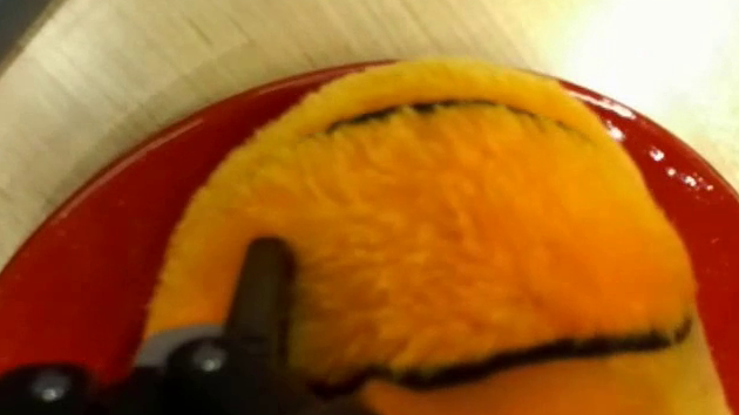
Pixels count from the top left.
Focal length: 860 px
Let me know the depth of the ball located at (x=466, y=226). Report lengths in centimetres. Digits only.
15.8
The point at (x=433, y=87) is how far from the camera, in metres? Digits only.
0.179
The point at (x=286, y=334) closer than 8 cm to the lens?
Nope.
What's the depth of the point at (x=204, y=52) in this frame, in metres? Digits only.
0.227
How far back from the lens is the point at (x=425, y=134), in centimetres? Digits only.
16.8
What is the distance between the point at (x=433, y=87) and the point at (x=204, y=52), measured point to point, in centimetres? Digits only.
7.6
